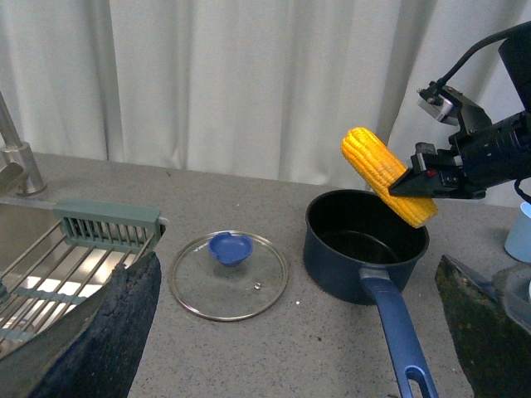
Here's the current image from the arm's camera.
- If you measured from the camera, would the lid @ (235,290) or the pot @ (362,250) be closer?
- The lid.
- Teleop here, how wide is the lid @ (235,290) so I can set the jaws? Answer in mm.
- 166mm.
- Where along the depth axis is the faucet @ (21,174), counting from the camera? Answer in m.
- 0.577m.
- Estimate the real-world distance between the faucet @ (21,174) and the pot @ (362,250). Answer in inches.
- 23.6in.
